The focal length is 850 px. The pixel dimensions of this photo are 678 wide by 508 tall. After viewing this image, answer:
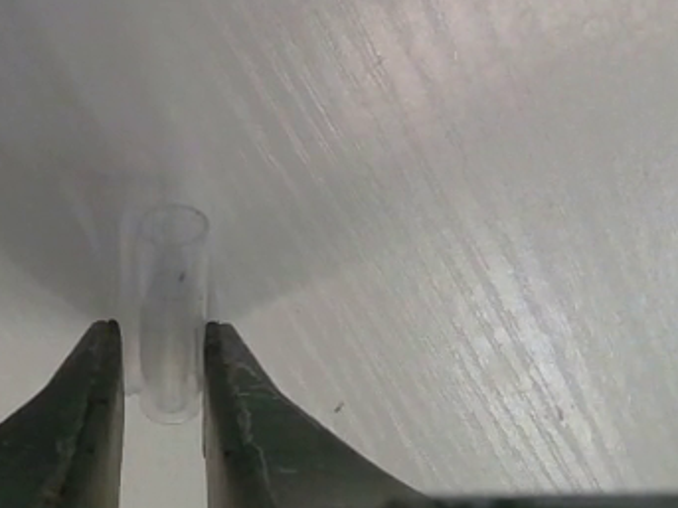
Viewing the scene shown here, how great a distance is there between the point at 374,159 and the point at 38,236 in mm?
57

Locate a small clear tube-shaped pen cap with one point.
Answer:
(165, 289)

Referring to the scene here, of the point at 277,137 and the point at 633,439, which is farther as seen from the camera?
the point at 633,439

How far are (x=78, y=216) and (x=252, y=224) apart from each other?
29 millimetres

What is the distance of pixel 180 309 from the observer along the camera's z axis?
14.9cm

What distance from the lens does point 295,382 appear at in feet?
0.54

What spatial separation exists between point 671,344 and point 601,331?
0.045 ft

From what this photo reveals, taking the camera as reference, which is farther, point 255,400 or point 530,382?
point 530,382

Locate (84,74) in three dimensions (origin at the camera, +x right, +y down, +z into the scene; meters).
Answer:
(-0.038, -0.027, 0.122)

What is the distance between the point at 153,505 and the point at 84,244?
7.2 cm

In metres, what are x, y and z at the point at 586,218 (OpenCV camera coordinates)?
(0.039, -0.006, 0.149)

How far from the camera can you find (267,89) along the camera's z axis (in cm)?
12.8

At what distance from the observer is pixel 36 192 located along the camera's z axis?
5.24 inches

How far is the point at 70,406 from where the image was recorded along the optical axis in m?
0.10

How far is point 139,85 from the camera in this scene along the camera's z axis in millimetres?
125

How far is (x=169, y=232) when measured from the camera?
5.49 inches

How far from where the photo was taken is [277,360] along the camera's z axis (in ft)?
0.53

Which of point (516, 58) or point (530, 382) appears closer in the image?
point (516, 58)
